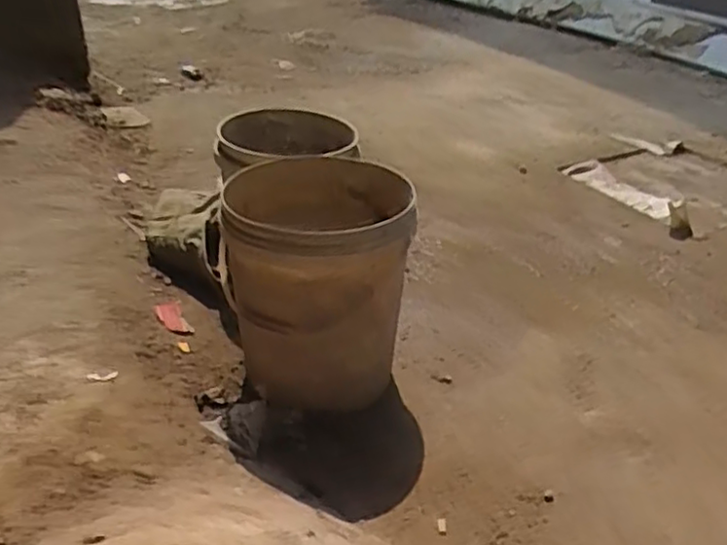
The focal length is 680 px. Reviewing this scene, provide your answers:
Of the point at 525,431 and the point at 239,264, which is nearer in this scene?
the point at 239,264

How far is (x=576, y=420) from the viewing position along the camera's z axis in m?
1.192

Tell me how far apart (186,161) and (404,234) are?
1299 millimetres

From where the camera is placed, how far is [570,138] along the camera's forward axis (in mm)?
2404

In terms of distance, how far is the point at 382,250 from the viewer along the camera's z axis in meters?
1.025

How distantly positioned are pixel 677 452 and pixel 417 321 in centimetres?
52.2

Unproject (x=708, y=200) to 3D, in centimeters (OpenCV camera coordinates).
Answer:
(101.3, -21.0, 206.9)

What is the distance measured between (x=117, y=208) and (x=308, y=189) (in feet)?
2.500

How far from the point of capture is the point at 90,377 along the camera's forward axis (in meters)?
1.105

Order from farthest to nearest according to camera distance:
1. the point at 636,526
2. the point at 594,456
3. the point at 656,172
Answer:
the point at 656,172
the point at 594,456
the point at 636,526

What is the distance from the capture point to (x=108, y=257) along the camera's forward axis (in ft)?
4.880

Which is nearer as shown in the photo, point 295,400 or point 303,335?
point 303,335

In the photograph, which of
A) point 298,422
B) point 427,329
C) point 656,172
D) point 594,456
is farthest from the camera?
point 656,172

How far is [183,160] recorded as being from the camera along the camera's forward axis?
2135 millimetres

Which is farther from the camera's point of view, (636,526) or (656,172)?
(656,172)

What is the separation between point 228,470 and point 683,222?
4.698ft

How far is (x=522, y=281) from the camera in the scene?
1625mm

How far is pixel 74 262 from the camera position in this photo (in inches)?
57.95

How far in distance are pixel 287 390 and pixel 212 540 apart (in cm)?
41.6

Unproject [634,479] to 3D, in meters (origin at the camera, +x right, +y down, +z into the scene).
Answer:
(0.417, 0.320, 1.080)

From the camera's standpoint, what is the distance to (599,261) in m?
1.716

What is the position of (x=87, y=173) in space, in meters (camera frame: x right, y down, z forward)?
(-0.789, -0.282, 1.896)

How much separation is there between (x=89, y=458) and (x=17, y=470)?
9.3 centimetres
